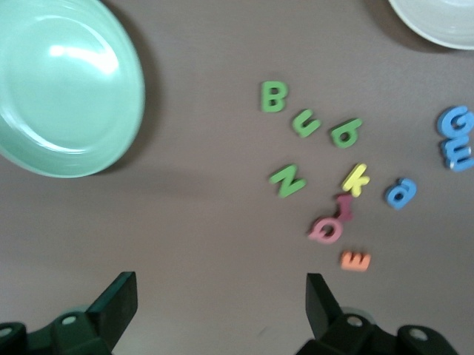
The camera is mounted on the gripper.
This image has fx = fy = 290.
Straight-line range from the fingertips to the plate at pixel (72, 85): 28.2 centimetres.
